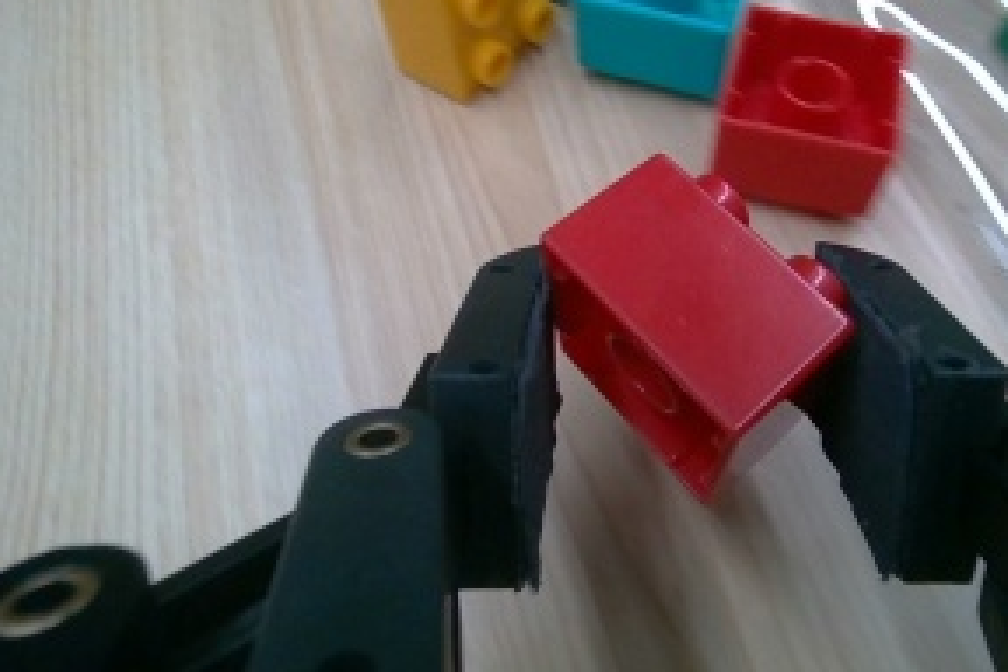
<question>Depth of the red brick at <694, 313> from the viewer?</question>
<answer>0.083 meters or so.</answer>
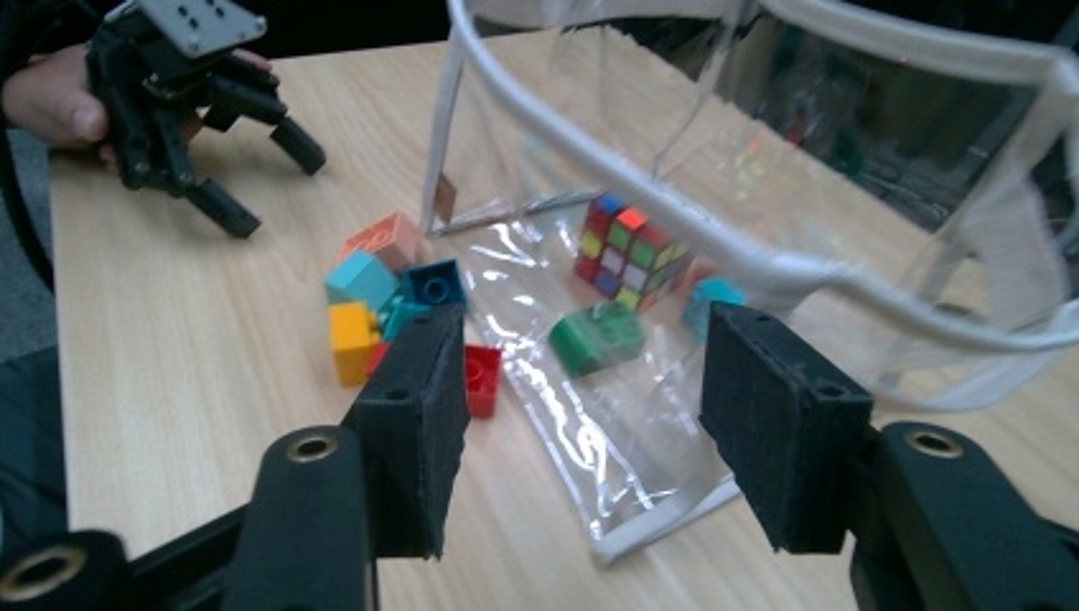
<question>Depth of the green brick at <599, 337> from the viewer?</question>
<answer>0.316 meters or so.</answer>
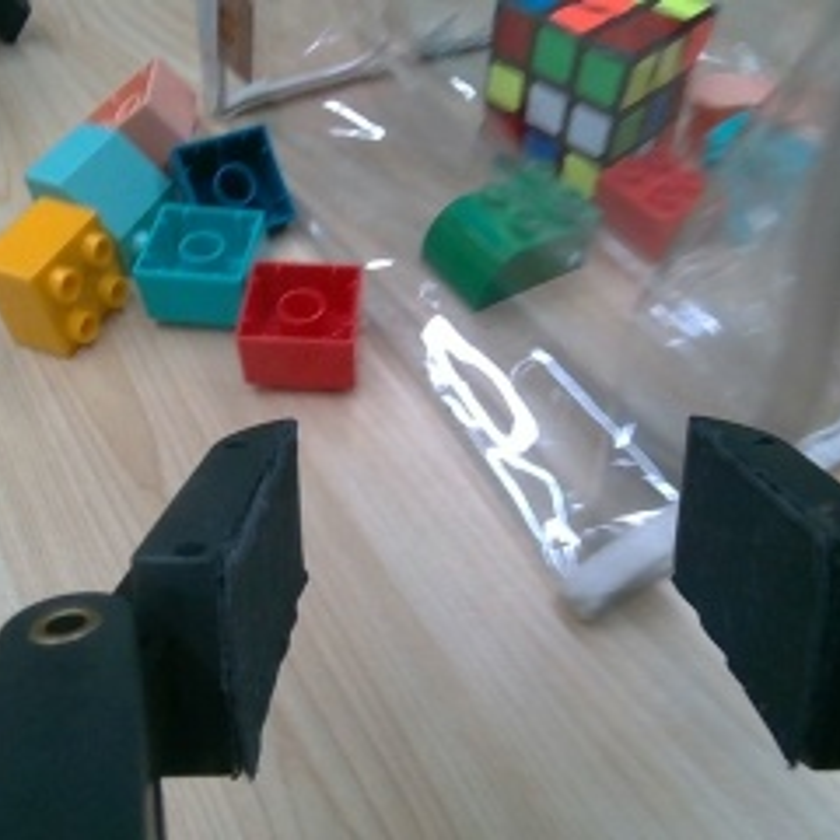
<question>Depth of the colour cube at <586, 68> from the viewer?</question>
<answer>0.244 meters or so.</answer>
